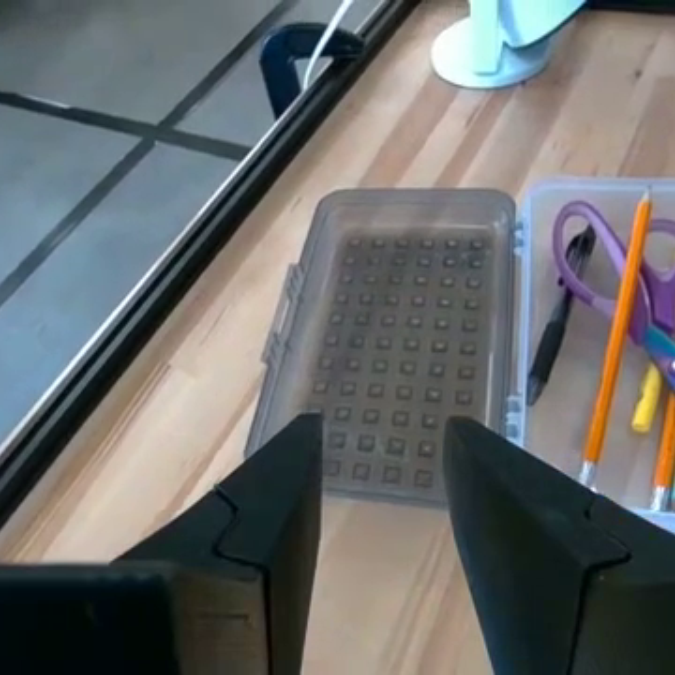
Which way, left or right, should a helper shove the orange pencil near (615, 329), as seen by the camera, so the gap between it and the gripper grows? right
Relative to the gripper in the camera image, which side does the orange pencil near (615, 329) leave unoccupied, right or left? left
